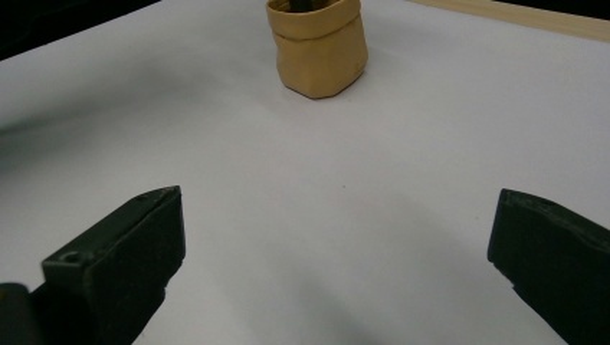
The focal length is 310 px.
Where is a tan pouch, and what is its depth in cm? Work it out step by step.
Location: (317, 49)
Endpoints: (277, 52), (364, 39)
Size in pixels = √((364 − 277)² + (52 − 39)²) = 88 px
Real size ≈ 7.7 cm
Depth = focal length × real size ÷ size in pixels = 310 × 7.7 ÷ 88 = 27.1 cm
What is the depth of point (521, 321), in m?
0.144
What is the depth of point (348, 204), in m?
0.205
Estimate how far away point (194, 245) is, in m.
0.202
